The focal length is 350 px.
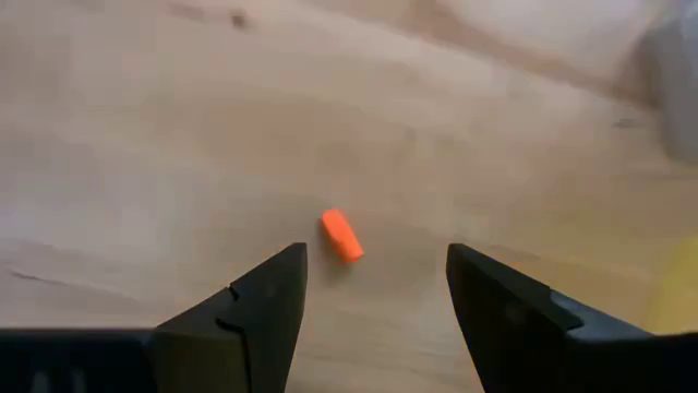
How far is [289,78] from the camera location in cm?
17.2

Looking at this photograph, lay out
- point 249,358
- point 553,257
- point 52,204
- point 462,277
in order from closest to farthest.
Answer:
point 249,358 → point 462,277 → point 52,204 → point 553,257

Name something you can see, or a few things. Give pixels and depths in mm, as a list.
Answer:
- bench [130, 164]: 161 mm

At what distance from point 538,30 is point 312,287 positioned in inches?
7.17

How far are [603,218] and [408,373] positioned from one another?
0.13 m

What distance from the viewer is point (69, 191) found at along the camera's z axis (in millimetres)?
157

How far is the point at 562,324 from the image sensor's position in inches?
2.39

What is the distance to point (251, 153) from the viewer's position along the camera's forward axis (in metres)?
0.17

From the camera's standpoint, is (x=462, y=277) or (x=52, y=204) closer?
(x=462, y=277)

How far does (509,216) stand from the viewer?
184mm

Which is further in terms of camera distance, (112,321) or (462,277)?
(112,321)

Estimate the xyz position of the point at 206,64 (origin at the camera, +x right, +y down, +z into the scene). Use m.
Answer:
(-0.069, -0.064, 0.167)

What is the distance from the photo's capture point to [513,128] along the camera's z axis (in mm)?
187

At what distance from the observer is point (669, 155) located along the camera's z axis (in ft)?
0.65

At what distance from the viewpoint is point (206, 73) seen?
16.7cm

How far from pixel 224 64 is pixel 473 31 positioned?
0.425 ft

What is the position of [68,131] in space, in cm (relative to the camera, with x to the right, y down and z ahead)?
(-12.8, -3.1, 15.8)
